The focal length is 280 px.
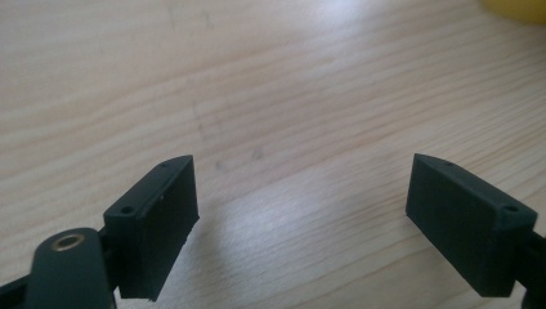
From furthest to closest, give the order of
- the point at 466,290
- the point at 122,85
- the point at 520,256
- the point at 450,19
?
the point at 450,19, the point at 122,85, the point at 466,290, the point at 520,256

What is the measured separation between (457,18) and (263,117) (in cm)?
14.3

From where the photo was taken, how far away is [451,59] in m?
0.158

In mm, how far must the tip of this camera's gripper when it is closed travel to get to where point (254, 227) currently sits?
28

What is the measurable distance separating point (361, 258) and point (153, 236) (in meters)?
0.079

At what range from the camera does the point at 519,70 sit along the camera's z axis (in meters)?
0.156

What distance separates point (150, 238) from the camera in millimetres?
66

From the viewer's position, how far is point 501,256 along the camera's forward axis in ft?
0.213

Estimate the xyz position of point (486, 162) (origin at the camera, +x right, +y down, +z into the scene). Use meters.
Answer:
(0.099, 0.004, 0.129)

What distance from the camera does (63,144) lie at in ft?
0.429

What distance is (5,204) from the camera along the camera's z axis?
118 mm

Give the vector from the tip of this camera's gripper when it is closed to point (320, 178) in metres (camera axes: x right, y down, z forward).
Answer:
(0.011, 0.003, 0.011)

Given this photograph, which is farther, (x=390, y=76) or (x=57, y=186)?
(x=390, y=76)

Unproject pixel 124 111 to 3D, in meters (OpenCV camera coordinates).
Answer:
(-0.075, -0.022, 0.140)

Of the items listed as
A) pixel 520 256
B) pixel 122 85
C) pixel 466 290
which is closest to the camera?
pixel 520 256

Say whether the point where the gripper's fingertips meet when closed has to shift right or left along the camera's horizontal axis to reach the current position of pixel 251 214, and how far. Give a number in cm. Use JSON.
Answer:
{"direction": "left", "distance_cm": 1.9}

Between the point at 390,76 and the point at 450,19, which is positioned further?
the point at 450,19

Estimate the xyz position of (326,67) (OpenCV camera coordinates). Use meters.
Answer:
(0.029, -0.048, 0.154)

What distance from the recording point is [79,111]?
0.139 metres

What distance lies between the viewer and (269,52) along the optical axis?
15.9 centimetres

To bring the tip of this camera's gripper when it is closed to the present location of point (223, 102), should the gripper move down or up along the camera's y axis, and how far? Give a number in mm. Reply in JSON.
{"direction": "up", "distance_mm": 34}

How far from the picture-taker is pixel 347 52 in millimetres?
160

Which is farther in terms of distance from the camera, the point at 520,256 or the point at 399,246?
the point at 399,246

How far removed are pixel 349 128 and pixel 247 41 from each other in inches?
3.09

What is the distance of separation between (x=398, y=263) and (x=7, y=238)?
156 millimetres

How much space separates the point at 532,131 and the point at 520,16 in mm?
81

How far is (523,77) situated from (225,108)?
0.536 feet
